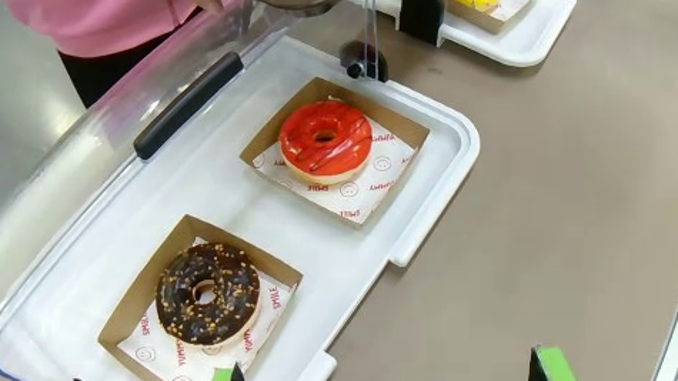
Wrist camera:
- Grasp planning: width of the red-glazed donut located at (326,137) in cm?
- 8.9 cm
